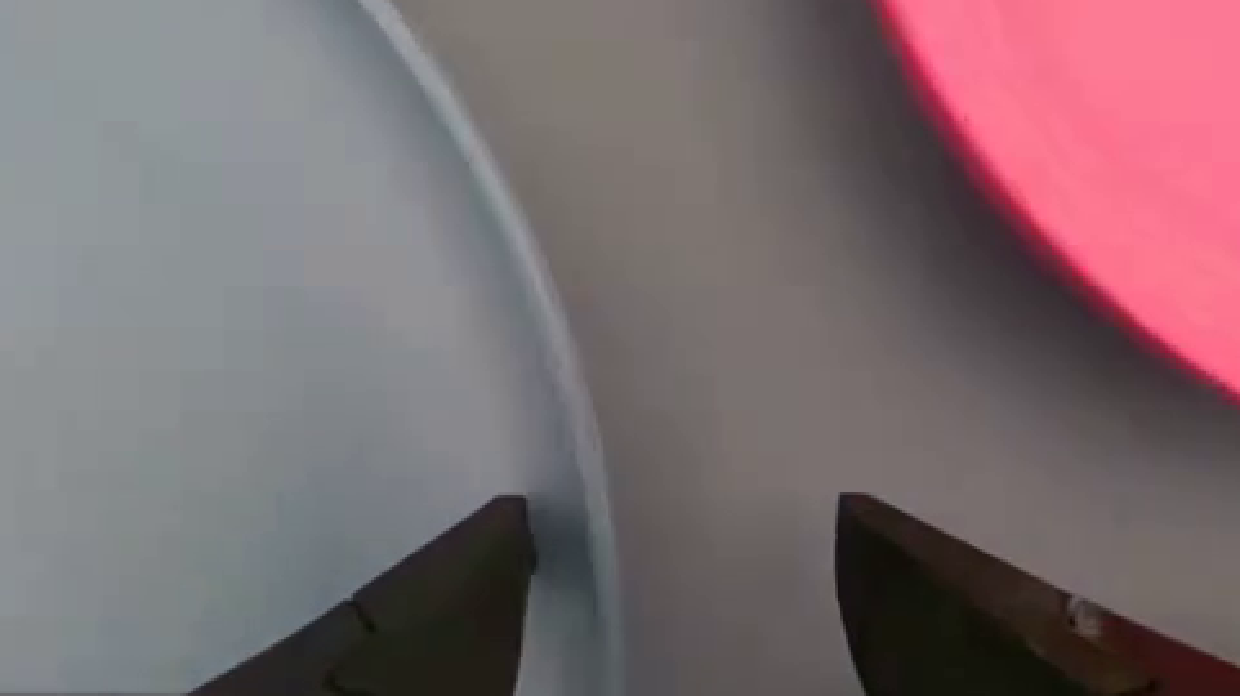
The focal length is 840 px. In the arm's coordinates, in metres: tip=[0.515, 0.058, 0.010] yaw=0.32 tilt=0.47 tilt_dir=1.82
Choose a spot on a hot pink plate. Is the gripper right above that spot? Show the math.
Hot pink plate: at (1163, 148)
Going straight down, the gripper lands at: (672, 524)
Offset right in the image ≈ 0.071 m
Offset up in the image ≈ 0.053 m
Image right, in the arm's axes = (cos(yaw), sin(yaw)) = (cos(0.32), sin(0.32)) = (0.949, 0.315)
Image up, in the arm's axes = (-sin(yaw), cos(yaw)) = (-0.315, 0.949)
Move = offset right × image right + offset up × image up = 0.071 × (0.949, 0.315) + 0.053 × (-0.315, 0.949) = (0.051, 0.073) m
Goal = tip + move = (0.515, 0.058) + (0.051, 0.073) = (0.566, 0.131) m
Distance to move = √(0.051² + 0.073²) = 0.089 m
Lined up (within 0.02 m)? 0.089 ≥ 0.02, so no
